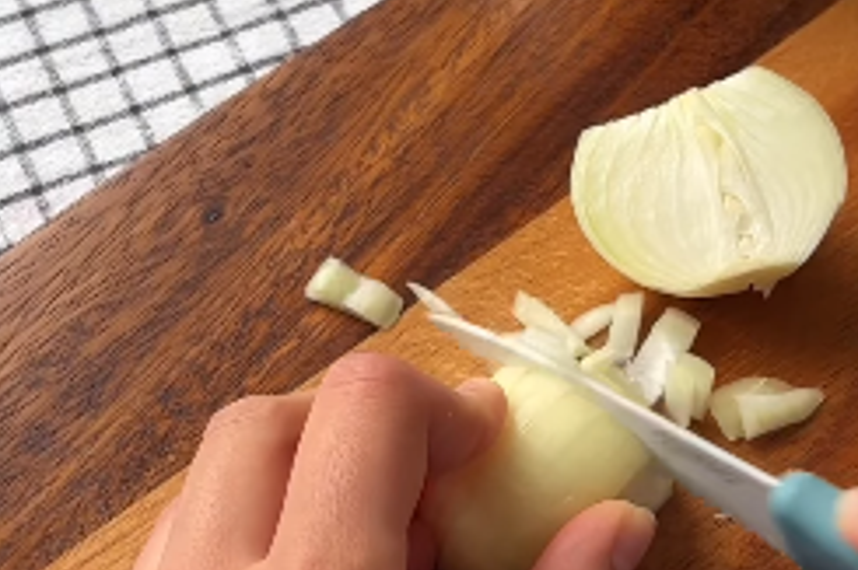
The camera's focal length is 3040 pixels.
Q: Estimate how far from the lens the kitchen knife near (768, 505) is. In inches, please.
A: 30.2 inches or so.
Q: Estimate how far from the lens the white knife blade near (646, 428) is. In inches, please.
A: 32.6 inches or so.
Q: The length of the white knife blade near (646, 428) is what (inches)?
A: Roughly 4.5 inches.
